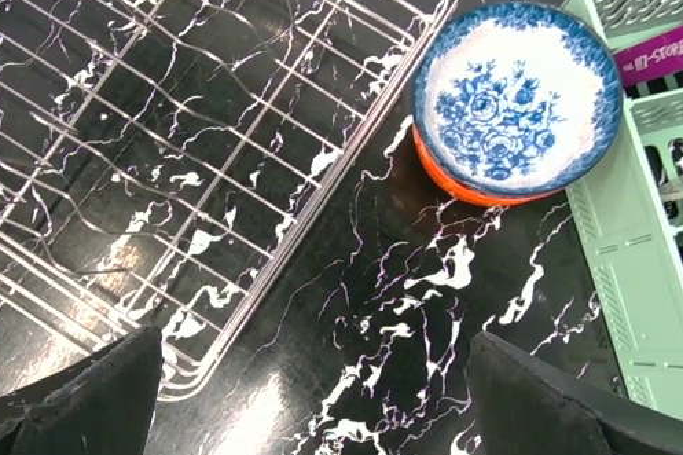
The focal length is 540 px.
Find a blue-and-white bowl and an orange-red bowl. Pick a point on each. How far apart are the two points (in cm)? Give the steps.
Blue-and-white bowl: pixel (514, 91), depth ≈ 34.5 cm
Orange-red bowl: pixel (465, 184), depth ≈ 31.6 cm
Gap in the image plane ≈ 7.6 cm
Depth gap = 34.5 - 31.6 = 2.9 cm
Distance = sqrt(gap in the image plane^2 + depth gap^2) = sqrt(7.6^2 + 2.9^2) = 8.1 cm
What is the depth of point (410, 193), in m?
0.40
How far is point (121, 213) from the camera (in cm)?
39.6
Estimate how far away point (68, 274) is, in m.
0.39
